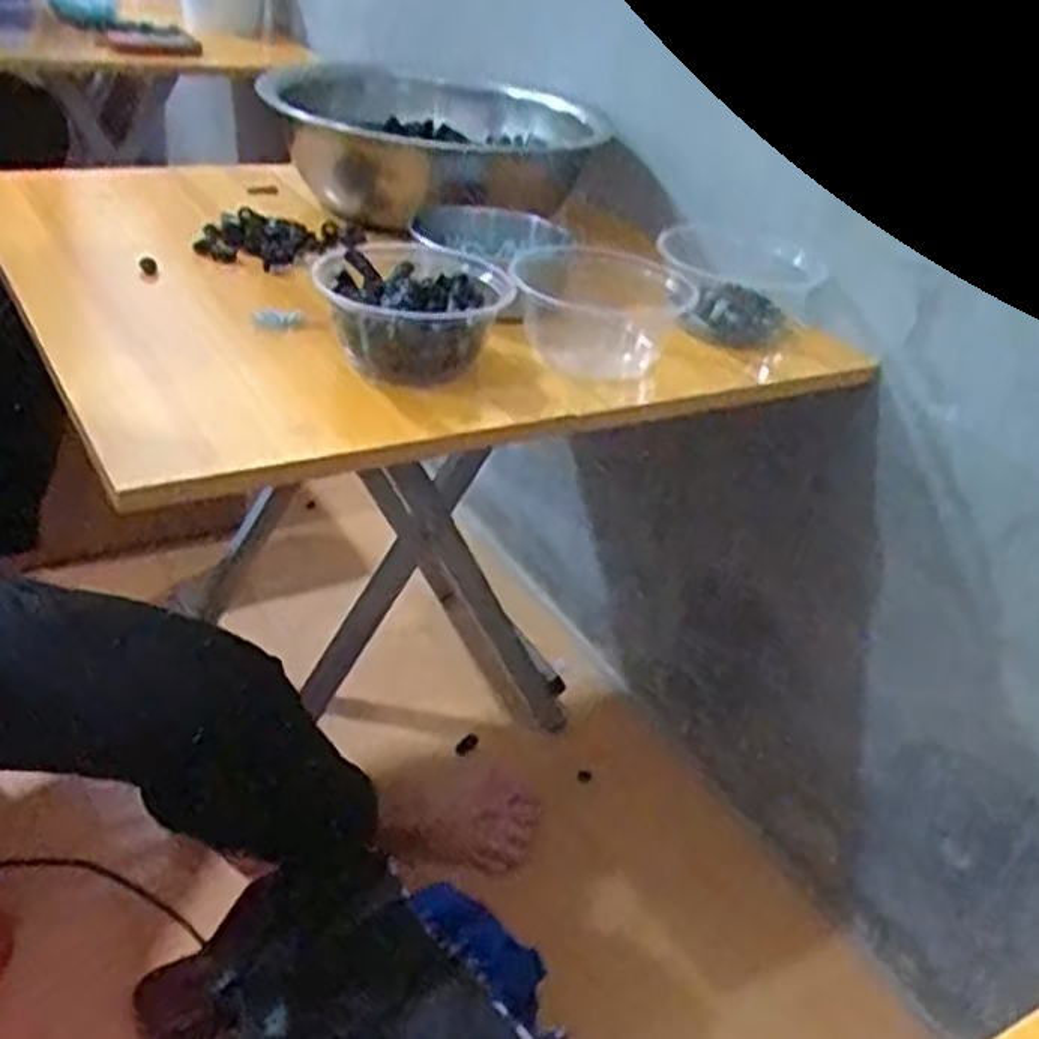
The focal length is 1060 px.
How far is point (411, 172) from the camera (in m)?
1.018
